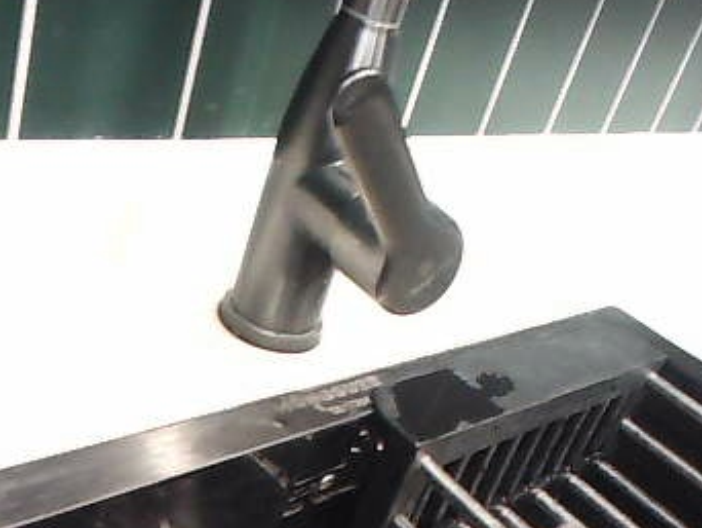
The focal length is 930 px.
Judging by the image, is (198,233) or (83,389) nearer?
(83,389)

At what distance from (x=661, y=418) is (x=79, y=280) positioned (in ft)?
1.024

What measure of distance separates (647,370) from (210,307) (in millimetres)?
240

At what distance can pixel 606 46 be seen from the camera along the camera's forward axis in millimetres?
640

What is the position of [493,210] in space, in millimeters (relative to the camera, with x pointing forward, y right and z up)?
(621, 95, 36)

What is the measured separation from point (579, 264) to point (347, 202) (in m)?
0.303

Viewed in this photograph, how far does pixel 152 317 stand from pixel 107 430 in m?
0.079

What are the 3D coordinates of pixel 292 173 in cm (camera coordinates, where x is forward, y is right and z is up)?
(36.8, -2.3, 3.5)

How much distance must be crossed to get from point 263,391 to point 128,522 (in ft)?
0.280

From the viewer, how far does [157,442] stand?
12.55 inches

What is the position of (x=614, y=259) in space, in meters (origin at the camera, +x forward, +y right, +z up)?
(0.635, 0.181, 0.003)

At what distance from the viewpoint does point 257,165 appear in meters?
0.451

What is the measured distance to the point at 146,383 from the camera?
1.156 ft

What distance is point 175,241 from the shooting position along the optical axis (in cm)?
44.0

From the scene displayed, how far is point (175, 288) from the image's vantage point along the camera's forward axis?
0.417 metres

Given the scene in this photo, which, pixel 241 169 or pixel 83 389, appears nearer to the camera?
pixel 83 389

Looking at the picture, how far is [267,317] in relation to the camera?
39.5cm

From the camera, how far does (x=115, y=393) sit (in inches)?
13.45

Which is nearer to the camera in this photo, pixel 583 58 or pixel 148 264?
pixel 148 264

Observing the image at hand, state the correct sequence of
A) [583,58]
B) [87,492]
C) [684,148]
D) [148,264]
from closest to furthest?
1. [87,492]
2. [148,264]
3. [583,58]
4. [684,148]

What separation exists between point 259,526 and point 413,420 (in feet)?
0.243

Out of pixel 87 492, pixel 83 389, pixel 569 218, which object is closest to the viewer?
pixel 87 492

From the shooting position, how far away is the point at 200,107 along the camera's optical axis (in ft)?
1.396
